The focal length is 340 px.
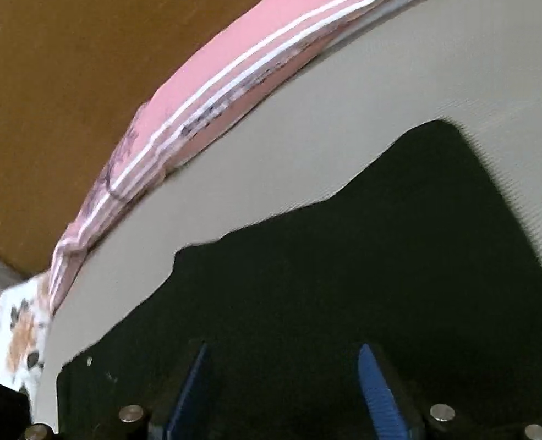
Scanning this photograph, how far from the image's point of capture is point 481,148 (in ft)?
0.689

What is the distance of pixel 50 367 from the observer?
0.582 m

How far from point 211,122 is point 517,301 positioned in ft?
1.486

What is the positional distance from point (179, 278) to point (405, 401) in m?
0.304

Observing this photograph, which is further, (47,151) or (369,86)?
(47,151)

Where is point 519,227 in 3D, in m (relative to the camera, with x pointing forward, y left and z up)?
(0.161, -0.146, 0.000)

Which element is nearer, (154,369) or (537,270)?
(537,270)

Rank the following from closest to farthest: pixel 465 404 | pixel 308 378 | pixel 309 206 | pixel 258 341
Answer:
pixel 465 404
pixel 308 378
pixel 258 341
pixel 309 206

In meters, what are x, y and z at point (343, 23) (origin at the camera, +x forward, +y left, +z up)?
(0.401, -0.094, 0.270)

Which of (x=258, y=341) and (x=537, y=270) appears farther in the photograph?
(x=258, y=341)

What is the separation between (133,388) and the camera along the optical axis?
0.307 metres

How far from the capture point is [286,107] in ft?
1.403

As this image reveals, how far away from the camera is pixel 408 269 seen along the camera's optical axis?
0.198m

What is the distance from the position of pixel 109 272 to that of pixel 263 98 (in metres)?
0.392

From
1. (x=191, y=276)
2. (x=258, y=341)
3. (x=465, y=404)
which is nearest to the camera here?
(x=465, y=404)

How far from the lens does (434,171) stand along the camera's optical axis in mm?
222

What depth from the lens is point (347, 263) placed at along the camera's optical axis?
0.755ft

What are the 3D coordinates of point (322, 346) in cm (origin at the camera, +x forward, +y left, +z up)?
(20.7, -3.3, -8.2)

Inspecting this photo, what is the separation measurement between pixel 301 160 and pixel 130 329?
0.275 m

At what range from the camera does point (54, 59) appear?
54.7 centimetres

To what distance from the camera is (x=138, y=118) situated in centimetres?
54.0

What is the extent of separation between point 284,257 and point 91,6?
602 mm

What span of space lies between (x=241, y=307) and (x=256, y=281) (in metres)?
0.024
